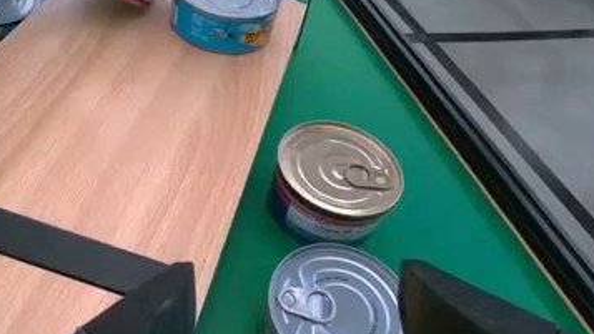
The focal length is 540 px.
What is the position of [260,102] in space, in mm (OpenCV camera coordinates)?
(-27, -46, 389)

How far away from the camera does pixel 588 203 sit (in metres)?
1.956

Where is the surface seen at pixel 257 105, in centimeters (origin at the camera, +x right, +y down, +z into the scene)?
(-2.9, -4.3, 38.5)

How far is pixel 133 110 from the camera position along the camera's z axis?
0.352 m

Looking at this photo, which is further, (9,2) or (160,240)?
(9,2)

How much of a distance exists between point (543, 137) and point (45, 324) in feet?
7.263

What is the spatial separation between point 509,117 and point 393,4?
2.752 ft

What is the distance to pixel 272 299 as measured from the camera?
29.7 cm

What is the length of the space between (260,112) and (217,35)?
75mm

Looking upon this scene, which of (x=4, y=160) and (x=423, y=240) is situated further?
(x=423, y=240)

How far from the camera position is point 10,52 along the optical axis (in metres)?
0.361

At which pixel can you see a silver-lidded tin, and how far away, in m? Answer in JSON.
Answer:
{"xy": [336, 313], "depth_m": 0.304}

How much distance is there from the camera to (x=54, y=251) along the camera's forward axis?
120 millimetres

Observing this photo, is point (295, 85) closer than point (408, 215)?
No

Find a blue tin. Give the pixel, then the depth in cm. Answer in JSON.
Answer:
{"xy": [225, 5], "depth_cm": 41.1}

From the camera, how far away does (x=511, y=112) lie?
88.85 inches

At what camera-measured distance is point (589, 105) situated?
2.436 meters

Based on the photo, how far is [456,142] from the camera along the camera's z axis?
48.5cm

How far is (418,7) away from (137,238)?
2.682 m
